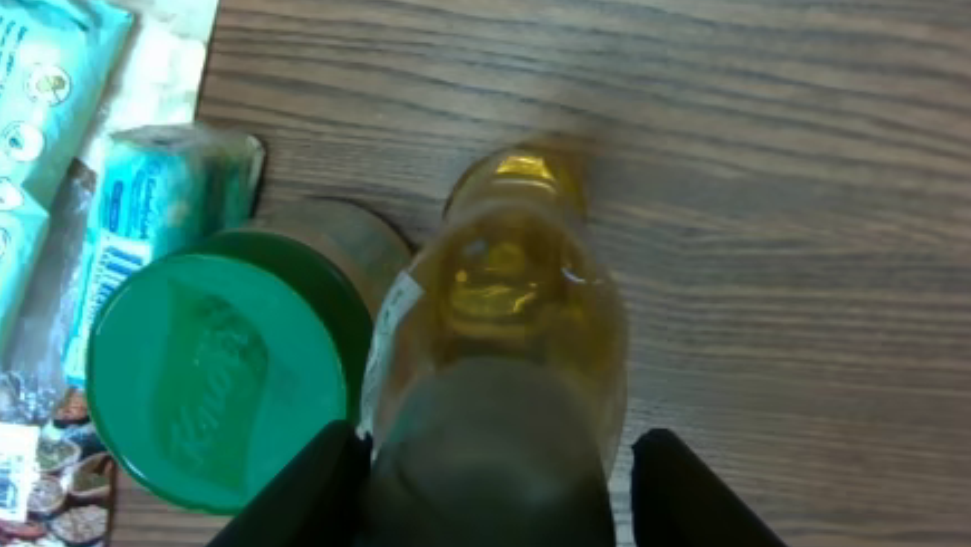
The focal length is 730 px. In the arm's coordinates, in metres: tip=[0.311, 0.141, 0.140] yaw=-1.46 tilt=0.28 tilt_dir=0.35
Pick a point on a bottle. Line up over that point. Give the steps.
Bottle: pixel (492, 400)
Going straight down, the gripper lands at: (516, 463)
Offset right in the image ≈ -0.003 m
Offset up in the image ≈ 0.013 m
Image right, in the arm's axes = (cos(yaw), sin(yaw)) = (cos(-1.46), sin(-1.46)) = (0.111, -0.994)
Image up, in the arm's axes = (-sin(yaw), cos(yaw)) = (0.994, 0.111)
Move = offset right × image right + offset up × image up = -0.003 × (0.111, -0.994) + 0.013 × (0.994, 0.111) = (0.013, 0.004) m
Target = tip + move = (0.311, 0.141) + (0.013, 0.004) = (0.324, 0.145) m
Distance to move = √(0.013² + 0.004²) = 0.014 m
Lined up to begin with (within 0.02 m)? 0.014 < 0.02, so yes
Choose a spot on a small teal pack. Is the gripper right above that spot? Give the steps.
Small teal pack: pixel (179, 179)
Going straight down, the gripper lands at: (516, 463)
Offset right in the image ≈ -0.102 m
Offset up in the image ≈ 0.023 m
Image right, in the arm's axes = (cos(yaw), sin(yaw)) = (cos(-1.46), sin(-1.46)) = (0.111, -0.994)
Image up, in the arm's axes = (-sin(yaw), cos(yaw)) = (0.994, 0.111)
Move = offset right × image right + offset up × image up = -0.102 × (0.111, -0.994) + 0.023 × (0.994, 0.111) = (0.012, 0.104) m
Target = tip + move = (0.311, 0.141) + (0.012, 0.104) = (0.323, 0.245) m
Distance to move = √(0.012² + 0.104²) = 0.105 m
Lined up (within 0.02 m)? 0.105 ≥ 0.02, so no
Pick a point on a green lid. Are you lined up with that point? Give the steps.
Green lid: pixel (228, 344)
Going straight down, the gripper lands at: (516, 463)
Offset right in the image ≈ -0.073 m
Offset up in the image ≈ -0.011 m (as if seen from straight overhead; perspective puts the point's pixel above the landing spot)
Image right, in the arm's axes = (cos(yaw), sin(yaw)) = (cos(-1.46), sin(-1.46)) = (0.111, -0.994)
Image up, in the arm's axes = (-sin(yaw), cos(yaw)) = (0.994, 0.111)
Move = offset right × image right + offset up × image up = -0.073 × (0.111, -0.994) + (-0.011) × (0.994, 0.111) = (-0.019, 0.071) m
Target = tip + move = (0.311, 0.141) + (-0.019, 0.071) = (0.292, 0.212) m
Distance to move = √((-0.019)² + 0.071²) = 0.073 m
Lined up (within 0.02 m)? 0.073 ≥ 0.02, so no
